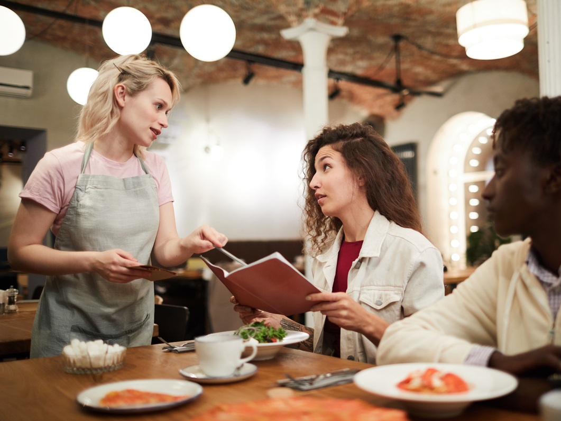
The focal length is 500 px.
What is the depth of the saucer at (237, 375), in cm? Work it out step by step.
Opposite edges: (179, 372), (257, 369)
True size ≈ 18.9 cm
Apparent size = √((257 − 179)² + (372 − 369)²) = 78 px
Depth = focal length × true size ÷ apparent size = 500 × 18.9 ÷ 78 = 121.2 cm
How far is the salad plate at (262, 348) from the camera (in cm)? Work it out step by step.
Opposite edges: (210, 334), (306, 333)
True size ≈ 27.6 cm
Apparent size = √((306 − 210)² + (334 − 333)²) = 96 px
Depth = focal length × true size ÷ apparent size = 500 × 27.6 ÷ 96 = 143.8 cm
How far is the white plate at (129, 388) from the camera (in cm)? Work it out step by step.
Opposite edges: (76, 400), (202, 390)
True size ≈ 27.3 cm
Apparent size = √((202 − 76)² + (400 − 390)²) = 126 px
Depth = focal length × true size ÷ apparent size = 500 × 27.3 ÷ 126 = 108.3 cm
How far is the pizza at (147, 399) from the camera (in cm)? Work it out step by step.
Opposite edges: (99, 403), (186, 396)
True size ≈ 17.9 cm
Apparent size = √((186 − 99)² + (403 − 396)²) = 87 px
Depth = focal length × true size ÷ apparent size = 500 × 17.9 ÷ 87 = 102.9 cm
